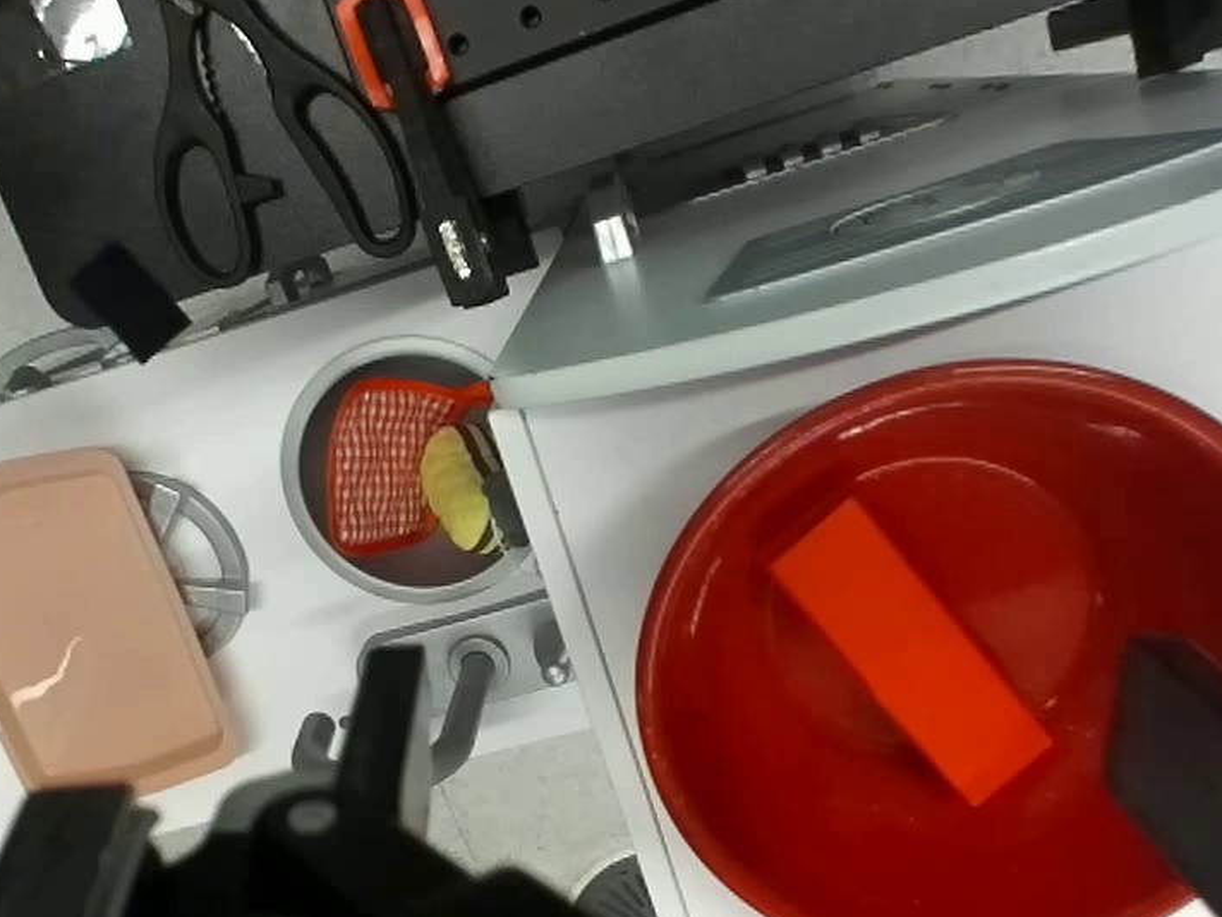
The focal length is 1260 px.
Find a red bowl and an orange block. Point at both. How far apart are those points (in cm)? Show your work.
Red bowl: at (1095, 524), depth ≈ 33.0 cm
Orange block: at (845, 576), depth ≈ 32.6 cm
Gap in the image plane ≈ 6.8 cm
Depth gap = 33.0 − 32.6 = 0.4 cm
Straight-line distance = √(gap in the image plane² + depth gap²) = √(6.8² + 0.4²) = 6.8 cm
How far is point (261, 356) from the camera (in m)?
0.734
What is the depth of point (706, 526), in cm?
29.2
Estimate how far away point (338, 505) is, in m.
0.754
